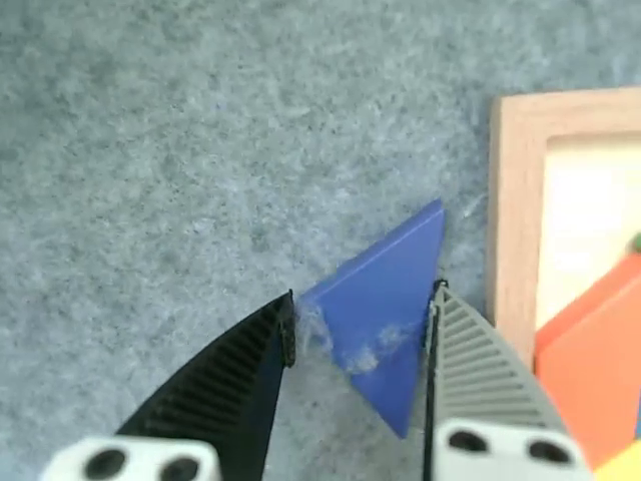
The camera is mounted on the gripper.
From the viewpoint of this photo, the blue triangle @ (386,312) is 117 millimetres away.
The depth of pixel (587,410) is 119 millimetres.
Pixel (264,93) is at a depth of 111 millimetres.
